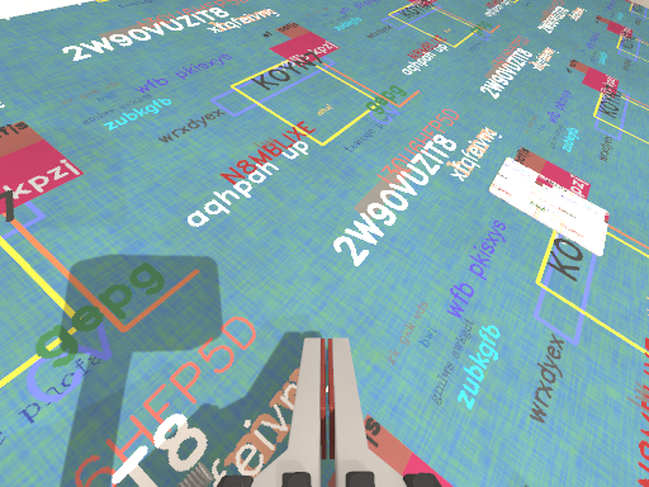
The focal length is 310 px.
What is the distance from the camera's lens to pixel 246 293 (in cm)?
15.6

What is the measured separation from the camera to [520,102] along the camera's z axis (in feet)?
1.047

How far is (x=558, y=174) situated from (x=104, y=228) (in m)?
0.328

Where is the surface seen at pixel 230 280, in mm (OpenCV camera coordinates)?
(-48, 19, 158)

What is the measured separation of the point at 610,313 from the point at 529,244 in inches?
2.31

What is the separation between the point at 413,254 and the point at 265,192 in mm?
99

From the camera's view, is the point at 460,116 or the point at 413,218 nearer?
the point at 413,218

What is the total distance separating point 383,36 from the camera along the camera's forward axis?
1.149 ft

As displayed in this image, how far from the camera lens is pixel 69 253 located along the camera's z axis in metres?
0.152

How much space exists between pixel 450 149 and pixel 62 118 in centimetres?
27.6

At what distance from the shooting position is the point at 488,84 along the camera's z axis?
1.079ft

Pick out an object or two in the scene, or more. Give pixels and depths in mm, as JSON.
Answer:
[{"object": "card", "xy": [552, 206], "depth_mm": 234}]

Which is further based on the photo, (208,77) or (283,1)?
(283,1)

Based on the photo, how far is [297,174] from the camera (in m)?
0.208

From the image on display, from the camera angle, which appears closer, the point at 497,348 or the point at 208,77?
the point at 497,348

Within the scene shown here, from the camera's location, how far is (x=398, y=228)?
197 millimetres

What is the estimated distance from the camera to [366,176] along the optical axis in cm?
21.8

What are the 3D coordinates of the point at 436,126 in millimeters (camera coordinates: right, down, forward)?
(97, -101, 268)
